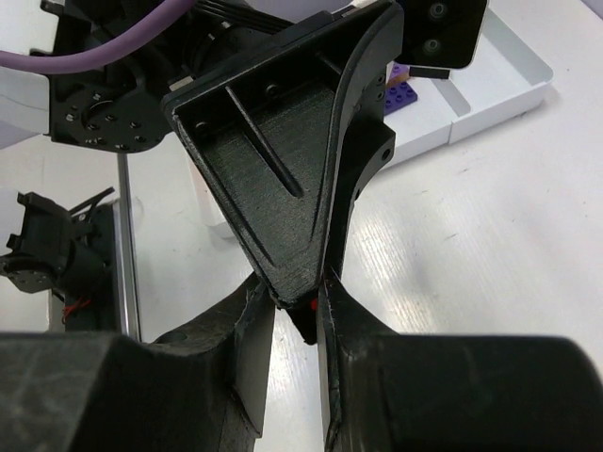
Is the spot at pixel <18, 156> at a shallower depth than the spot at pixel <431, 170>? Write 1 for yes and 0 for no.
0

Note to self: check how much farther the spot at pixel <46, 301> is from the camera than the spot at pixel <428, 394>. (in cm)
My estimate is 46.9 centimeters.

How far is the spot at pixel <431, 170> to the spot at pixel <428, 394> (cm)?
44.8 centimeters

